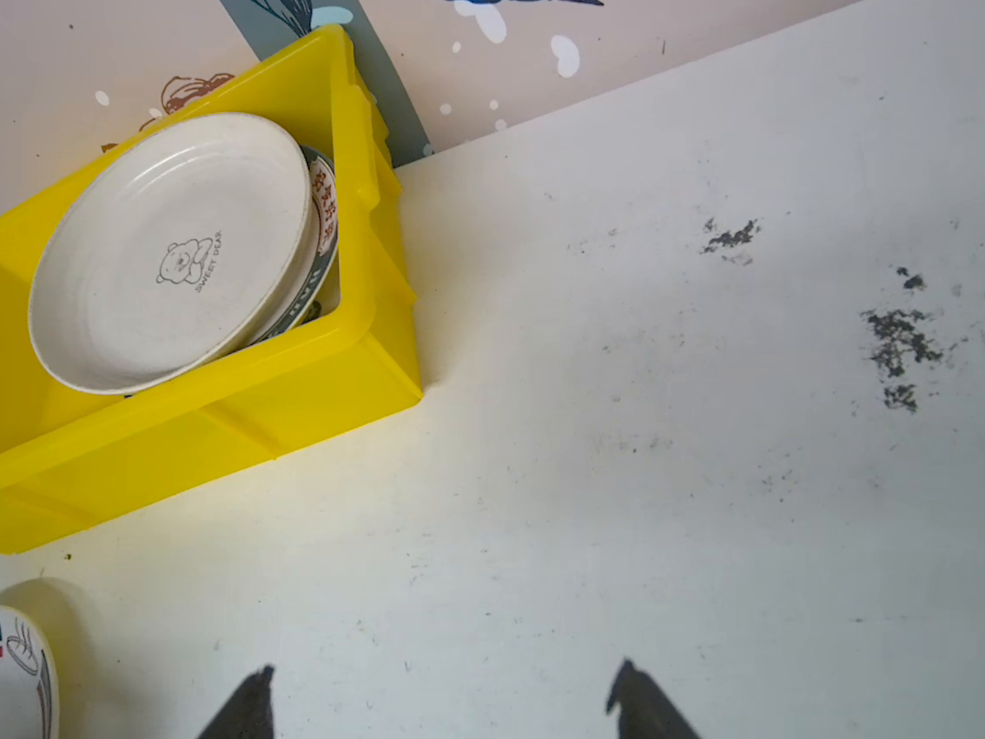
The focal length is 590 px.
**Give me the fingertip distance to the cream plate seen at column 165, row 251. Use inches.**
about 14.8 in

